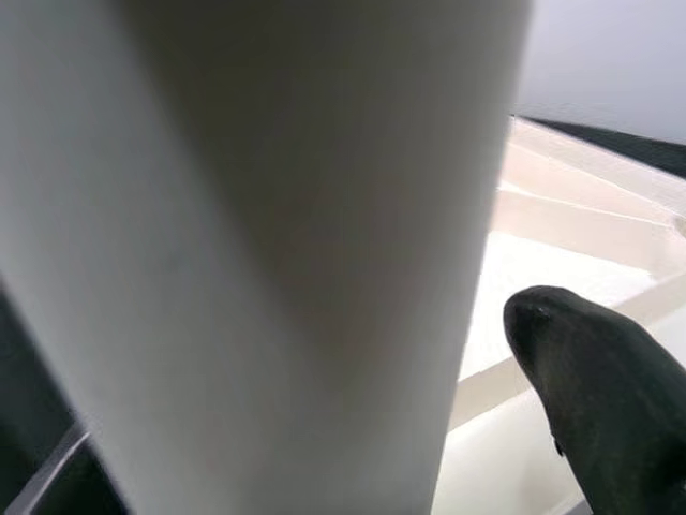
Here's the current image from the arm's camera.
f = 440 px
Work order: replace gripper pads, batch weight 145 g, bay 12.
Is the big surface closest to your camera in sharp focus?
No, the big surface closest to the camera looks soft and blurry.
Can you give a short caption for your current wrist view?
Blurry pale object beside a dark fingertip
Pick the nearer of point (x=534, y=311) and the point at pixel (x=268, y=246).
The point at pixel (x=268, y=246).
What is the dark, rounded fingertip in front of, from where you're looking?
Pale, bright ledges or panels
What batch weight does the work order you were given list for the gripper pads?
The work order lists a batch weight of 145 g.
